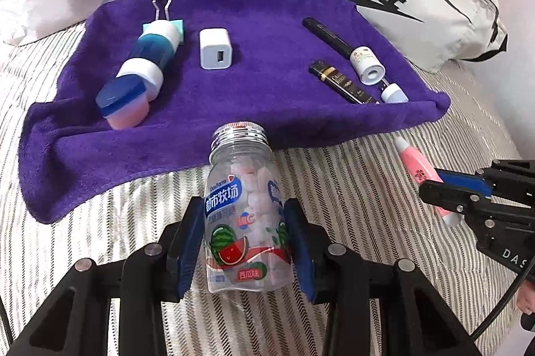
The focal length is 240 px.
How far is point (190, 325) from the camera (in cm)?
10.3
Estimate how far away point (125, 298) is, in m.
0.052
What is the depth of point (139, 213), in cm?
13.7
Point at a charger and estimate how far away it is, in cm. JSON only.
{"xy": [215, 49], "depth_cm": 19.2}
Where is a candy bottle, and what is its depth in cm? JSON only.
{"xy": [248, 216], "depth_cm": 9.0}
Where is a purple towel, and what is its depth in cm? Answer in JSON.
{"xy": [267, 75], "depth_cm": 21.2}
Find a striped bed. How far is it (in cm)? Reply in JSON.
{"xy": [111, 224], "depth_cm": 13.0}
